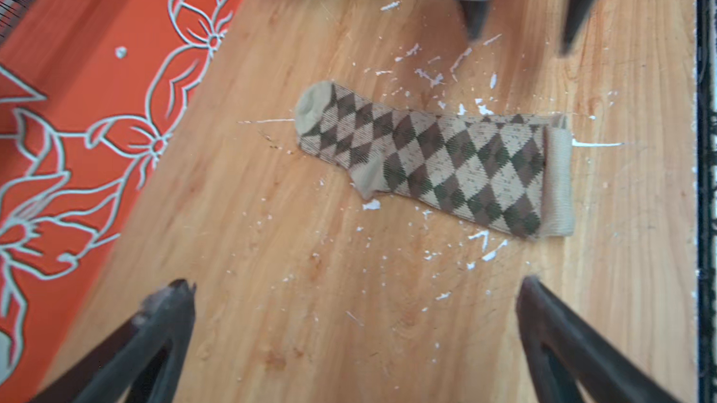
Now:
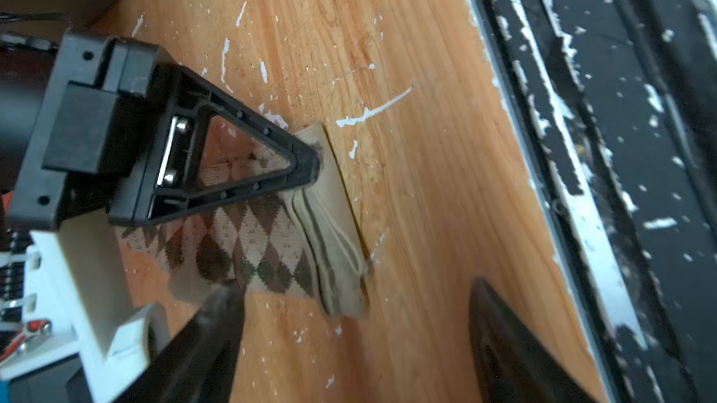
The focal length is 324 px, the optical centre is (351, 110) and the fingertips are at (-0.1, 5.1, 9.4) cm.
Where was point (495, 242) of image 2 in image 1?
[645, 262]
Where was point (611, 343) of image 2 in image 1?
[713, 367]
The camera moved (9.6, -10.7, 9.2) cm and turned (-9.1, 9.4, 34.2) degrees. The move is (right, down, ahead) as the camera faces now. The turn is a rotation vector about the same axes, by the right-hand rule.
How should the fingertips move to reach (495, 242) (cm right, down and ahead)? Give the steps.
Match in image 1: (645, 262)
Lens distortion: small
Corrected for the turn = (645, 262) rotated by (9.1, -9.4, -34.2) degrees = (573, 45)
Parallax in y = 45 - 242 = -197 px
Pixels from centre = 45 - 110 = -65 px
Depth = (focal length × move down - pixels from centre × move ahead) / parallax = (324 × (-10.7) - (-65) × 9.2) / (-197) = (-3466.8 - (-598)) / (-197) = -2868.8 / (-197) = 14.6 cm
Right of the camera ≈ 6.5 cm
Down from the camera ≈ 5.6 cm
From the fingertips = (right, down, depth) - fingertips = (6.5, 5.6, 14.6) - (-0.1, 5.1, 9.4) = (6.6, 0.5, 5.2) cm
Between the fingers? no
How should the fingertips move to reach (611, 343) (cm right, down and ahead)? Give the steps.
Match in image 1: (713, 367)
Lens distortion: small
Corrected for the turn = (713, 367) rotated by (9.1, -9.4, -34.2) degrees = (647, 87)
Parallax in y = 87 - 343 = -256 px
Pixels from centre = 87 - 110 = -23 px
Depth = (focal length × move down - pixels from centre × move ahead) / parallax = (324 × (-10.7) - (-23) × 9.2) / (-256) = (-3466.8 - (-211.6)) / (-256) = -3255.2 / (-256) = 12.7 cm
Right of the camera ≈ 10.2 cm
Down from the camera ≈ 8.6 cm
From the fingertips = (right, down, depth) - fingertips = (10.2, 8.6, 12.7) - (-0.1, 5.1, 9.4) = (10.3, 3.5, 3.3) cm
Between the fingers? no
